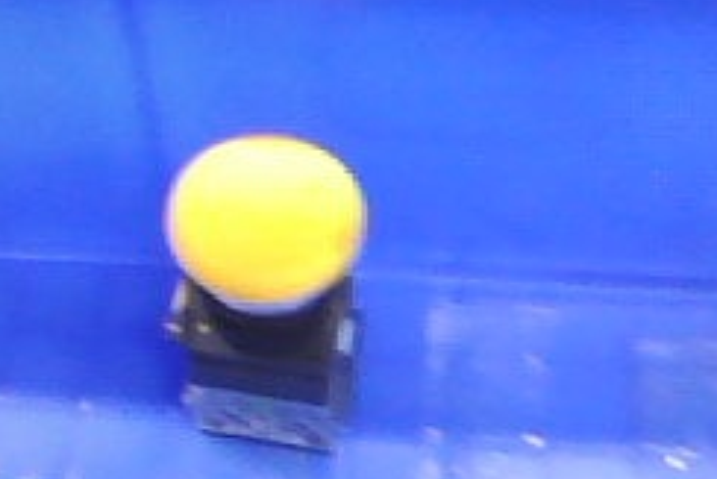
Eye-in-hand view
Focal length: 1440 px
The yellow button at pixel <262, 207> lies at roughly 284 mm from the camera.
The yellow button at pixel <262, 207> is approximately 39 mm in width.
